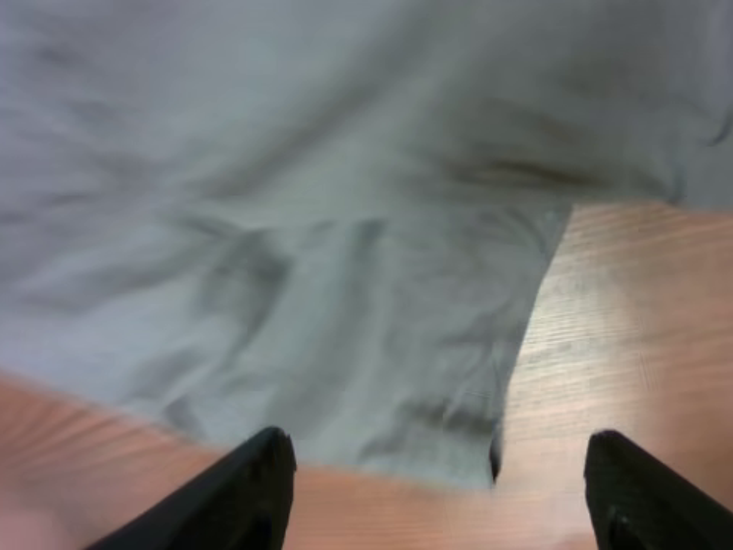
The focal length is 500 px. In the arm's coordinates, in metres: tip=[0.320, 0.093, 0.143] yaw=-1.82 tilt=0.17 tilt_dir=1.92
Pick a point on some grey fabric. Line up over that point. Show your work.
Grey fabric: pixel (275, 177)
Where the gripper would land: (486, 183)
Gap right in the image ≈ -0.104 m
Gap up in the image ≈ -0.003 m
Image right, in the arm's axes = (cos(yaw), sin(yaw)) = (cos(-1.82), sin(-1.82)) = (-0.247, -0.969)
Image up, in the arm's axes = (-sin(yaw), cos(yaw)) = (0.969, -0.247)
Move = gap right * image right + gap up * image up = -0.104 * (-0.247, -0.969) + (-0.003) * (0.969, -0.247) = (0.023, 0.102) m
Target = tip + move = (0.320, 0.093) + (0.023, 0.102) = (0.343, 0.195) m
Length of the move = sqrt(0.023^2 + 0.102^2) = 0.105 m
Lined up to begin with (within 0.02 m)? 0.105 >= 0.02, so no
